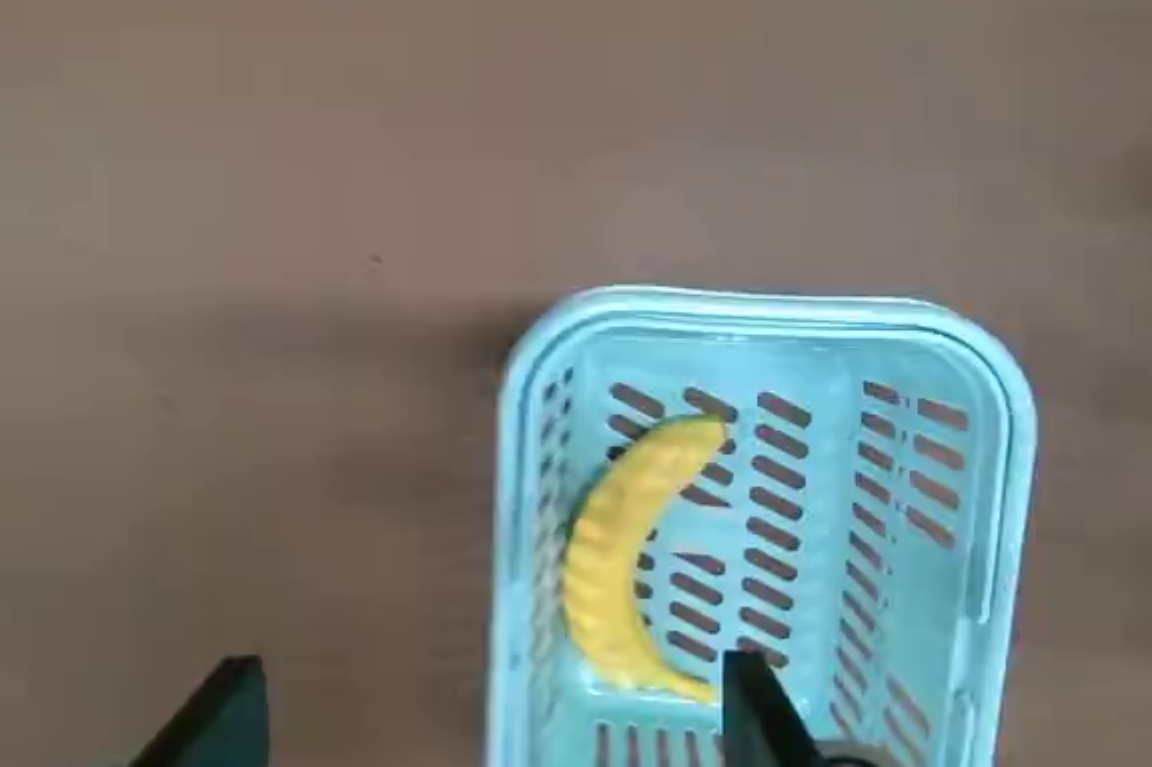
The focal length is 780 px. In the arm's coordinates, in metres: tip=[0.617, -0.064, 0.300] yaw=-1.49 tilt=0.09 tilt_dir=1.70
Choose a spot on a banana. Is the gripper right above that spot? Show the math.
Banana: at (642, 483)
Going straight down, the gripper lands at: (575, 423)
Gap right in the image ≈ 0.037 m
Gap up in the image ≈ -0.032 m
Image right, in the arm's axes = (cos(yaw), sin(yaw)) = (cos(-1.49), sin(-1.49)) = (0.081, -0.997)
Image up, in the arm's axes = (-sin(yaw), cos(yaw)) = (0.997, 0.081)
Move = gap right × image right + gap up × image up = 0.037 × (0.081, -0.997) + (-0.032) × (0.997, 0.081) = (-0.029, -0.039) m
Target = tip + move = (0.617, -0.064) + (-0.029, -0.039) = (0.588, -0.103) m
Length of the move = √((-0.029)² + (-0.039)²) = 0.049 m
Lined up (within 0.02 m)? 0.049 ≥ 0.02, so no
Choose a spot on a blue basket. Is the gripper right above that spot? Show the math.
Blue basket: at (846, 543)
Going straight down, the gripper lands at: (575, 423)
Gap right in the image ≈ 0.146 m
Gap up in the image ≈ -0.063 m
Image right, in the arm's axes = (cos(yaw), sin(yaw)) = (cos(-1.49), sin(-1.49)) = (0.081, -0.997)
Image up, in the arm's axes = (-sin(yaw), cos(yaw)) = (0.997, 0.081)
Move = gap right × image right + gap up × image up = 0.146 × (0.081, -0.997) + (-0.063) × (0.997, 0.081) = (-0.051, -0.151) m
Target = tip + move = (0.617, -0.064) + (-0.051, -0.151) = (0.566, -0.215) m
Length of the move = √((-0.051)² + (-0.151)²) = 0.159 m
Lined up (within 0.02 m)? 0.159 ≥ 0.02, so no
